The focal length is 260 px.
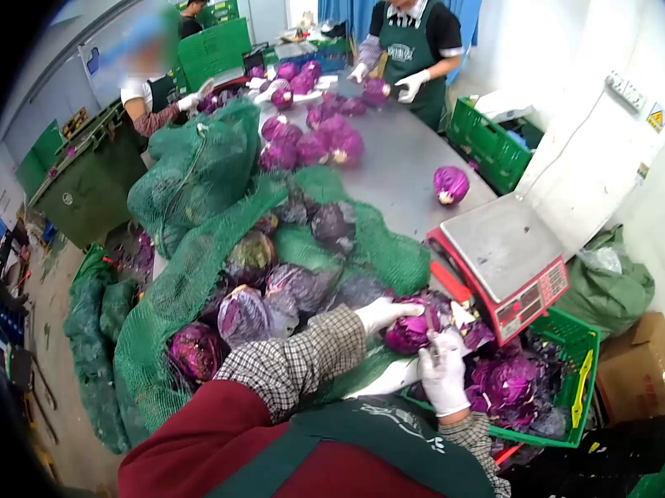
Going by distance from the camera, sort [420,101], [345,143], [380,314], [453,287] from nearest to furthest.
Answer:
[380,314] < [453,287] < [345,143] < [420,101]

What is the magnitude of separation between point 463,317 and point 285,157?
65.5cm

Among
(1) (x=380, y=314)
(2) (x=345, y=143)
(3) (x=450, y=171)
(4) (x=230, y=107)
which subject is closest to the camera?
(1) (x=380, y=314)

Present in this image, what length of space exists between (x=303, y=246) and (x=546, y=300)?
61.9cm

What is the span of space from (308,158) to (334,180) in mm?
145

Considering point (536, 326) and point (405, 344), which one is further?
point (536, 326)

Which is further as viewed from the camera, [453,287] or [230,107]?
[230,107]

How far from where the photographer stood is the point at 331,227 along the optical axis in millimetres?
563

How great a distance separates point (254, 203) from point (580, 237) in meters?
1.318

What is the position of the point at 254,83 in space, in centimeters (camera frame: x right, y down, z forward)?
(-51.7, -101.1, 127.4)

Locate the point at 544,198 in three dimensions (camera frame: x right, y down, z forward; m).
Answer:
(0.991, -0.249, 0.881)

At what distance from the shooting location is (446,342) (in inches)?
14.24

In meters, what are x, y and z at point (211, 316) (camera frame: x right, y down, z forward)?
(-0.253, 0.136, 0.474)

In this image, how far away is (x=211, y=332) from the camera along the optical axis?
464 millimetres

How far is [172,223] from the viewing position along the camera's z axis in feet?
1.952

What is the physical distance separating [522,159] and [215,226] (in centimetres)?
133.4

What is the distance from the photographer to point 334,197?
66.7cm

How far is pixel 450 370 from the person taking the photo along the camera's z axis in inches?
12.97

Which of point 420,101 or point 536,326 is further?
point 420,101

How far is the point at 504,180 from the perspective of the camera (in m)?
1.108

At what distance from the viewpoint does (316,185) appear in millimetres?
637

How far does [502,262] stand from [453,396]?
303 mm

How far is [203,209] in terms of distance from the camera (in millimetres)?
569
